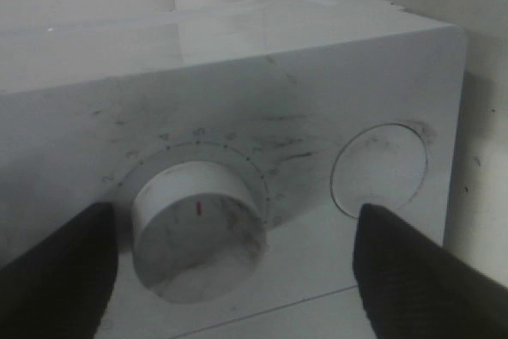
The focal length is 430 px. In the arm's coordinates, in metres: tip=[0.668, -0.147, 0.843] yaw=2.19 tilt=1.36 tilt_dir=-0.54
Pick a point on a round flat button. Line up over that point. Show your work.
Round flat button: pixel (378, 172)
Where the gripper would land: (234, 236)
Gap right in the image ≈ -0.015 m, ignoring height (the point only appears right of the landing spot because of the viewpoint)
Gap up in the image ≈ -0.003 m
Image right, in the arm's axes = (cos(yaw), sin(yaw)) = (cos(2.19), sin(2.19)) = (-0.580, 0.814)
Image up, in the arm's axes = (-sin(yaw), cos(yaw)) = (-0.814, -0.580)
Move = gap right × image right + gap up × image up = -0.015 × (-0.580, 0.814) + (-0.003) × (-0.814, -0.580) = (0.011, -0.010) m
Goal = tip + move = (0.668, -0.147) + (0.011, -0.010) = (0.679, -0.157) m
Length of the move = √(0.011² + (-0.010)²) = 0.015 m
Lined up before moving (within 0.02 m)? 0.015 < 0.02, so yes
